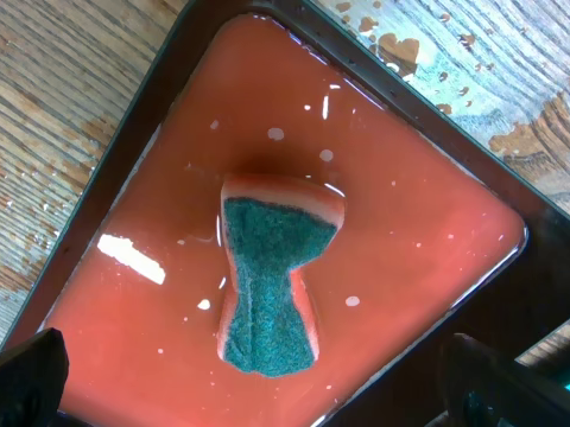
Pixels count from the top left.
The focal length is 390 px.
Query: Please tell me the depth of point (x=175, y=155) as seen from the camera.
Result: About 16.7 cm from the camera.
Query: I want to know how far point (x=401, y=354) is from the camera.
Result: About 21.9 cm from the camera.
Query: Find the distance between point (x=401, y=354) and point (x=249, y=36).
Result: The distance is about 18.1 cm.
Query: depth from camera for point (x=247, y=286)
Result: Maybe 17.0 cm.
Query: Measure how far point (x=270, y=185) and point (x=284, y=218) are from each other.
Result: About 1.6 cm apart.
